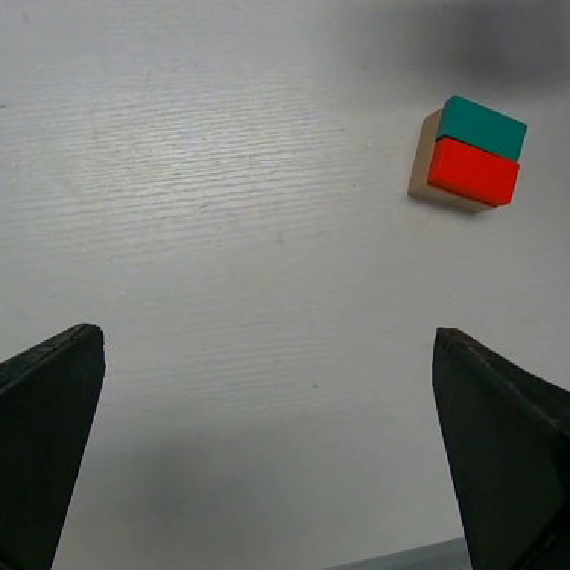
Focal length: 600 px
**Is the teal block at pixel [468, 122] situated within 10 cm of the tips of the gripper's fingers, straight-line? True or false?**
false

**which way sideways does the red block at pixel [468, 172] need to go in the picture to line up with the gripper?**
left

